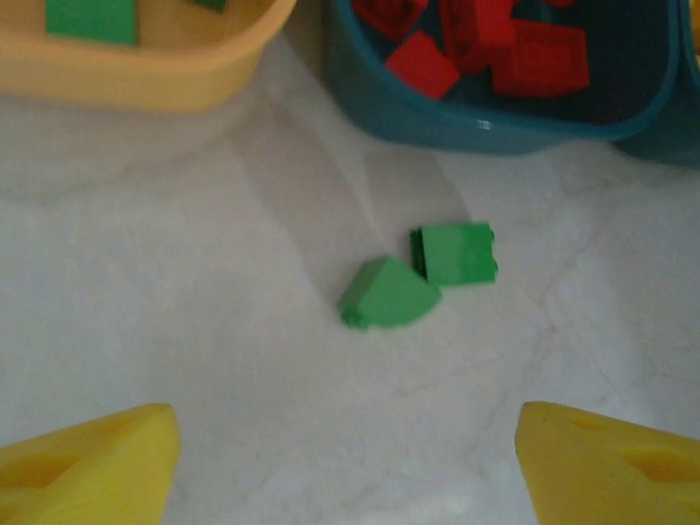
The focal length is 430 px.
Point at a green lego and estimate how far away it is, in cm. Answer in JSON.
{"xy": [387, 294], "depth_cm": 18.3}
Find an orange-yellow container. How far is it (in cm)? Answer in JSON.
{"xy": [195, 57], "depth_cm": 13.4}
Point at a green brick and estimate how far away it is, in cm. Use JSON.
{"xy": [103, 21], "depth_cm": 17.2}
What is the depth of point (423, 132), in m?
0.189
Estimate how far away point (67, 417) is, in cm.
17.4
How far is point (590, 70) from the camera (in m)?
0.231
